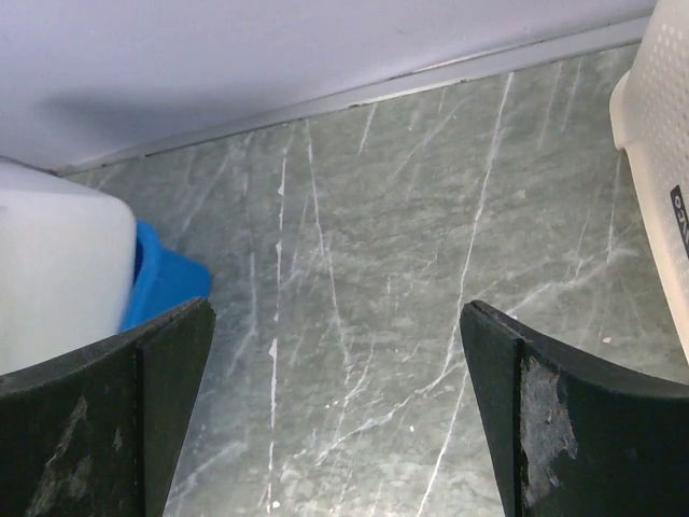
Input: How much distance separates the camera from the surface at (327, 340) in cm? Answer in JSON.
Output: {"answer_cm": 46.2}
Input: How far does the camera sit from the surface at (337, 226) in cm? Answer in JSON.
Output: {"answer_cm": 48.3}
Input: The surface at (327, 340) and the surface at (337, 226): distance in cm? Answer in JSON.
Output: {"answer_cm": 12.8}
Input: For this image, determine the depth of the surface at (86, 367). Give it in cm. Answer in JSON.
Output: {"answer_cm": 8.0}
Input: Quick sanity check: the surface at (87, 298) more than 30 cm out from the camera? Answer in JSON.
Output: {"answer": true}
